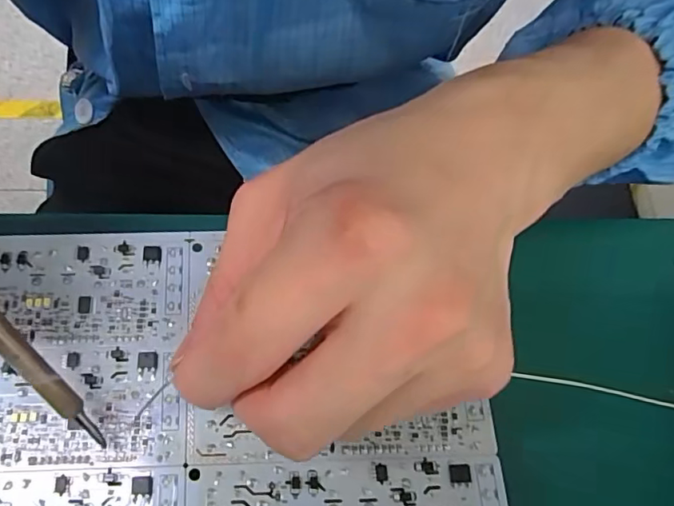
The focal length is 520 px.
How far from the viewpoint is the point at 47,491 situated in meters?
0.149

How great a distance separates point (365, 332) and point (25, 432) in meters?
0.125

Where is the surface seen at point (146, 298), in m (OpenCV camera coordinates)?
(-0.071, 0.017, 0.184)

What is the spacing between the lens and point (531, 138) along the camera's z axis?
0.557 feet

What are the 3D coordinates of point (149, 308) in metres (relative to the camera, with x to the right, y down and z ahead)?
(-0.070, 0.021, 0.183)

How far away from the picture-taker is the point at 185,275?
19.1cm

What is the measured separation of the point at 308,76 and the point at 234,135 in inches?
3.50

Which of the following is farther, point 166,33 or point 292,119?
point 292,119

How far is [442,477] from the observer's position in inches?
6.69

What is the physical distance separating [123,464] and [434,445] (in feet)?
0.345

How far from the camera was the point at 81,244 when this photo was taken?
0.620ft

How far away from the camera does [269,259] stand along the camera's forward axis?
0.122 meters

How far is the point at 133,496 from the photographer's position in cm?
15.2

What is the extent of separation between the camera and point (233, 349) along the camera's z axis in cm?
12.2

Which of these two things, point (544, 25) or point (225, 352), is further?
point (544, 25)

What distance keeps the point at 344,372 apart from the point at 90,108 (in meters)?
0.391

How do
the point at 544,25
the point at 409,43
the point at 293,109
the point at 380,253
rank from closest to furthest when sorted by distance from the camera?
the point at 380,253 → the point at 544,25 → the point at 409,43 → the point at 293,109

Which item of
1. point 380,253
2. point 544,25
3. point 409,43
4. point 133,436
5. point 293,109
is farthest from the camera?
point 293,109

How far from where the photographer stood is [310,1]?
11.19 inches

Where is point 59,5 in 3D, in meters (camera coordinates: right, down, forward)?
(-0.198, -0.174, 0.368)

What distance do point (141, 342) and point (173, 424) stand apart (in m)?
0.032

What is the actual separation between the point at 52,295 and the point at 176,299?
46 mm
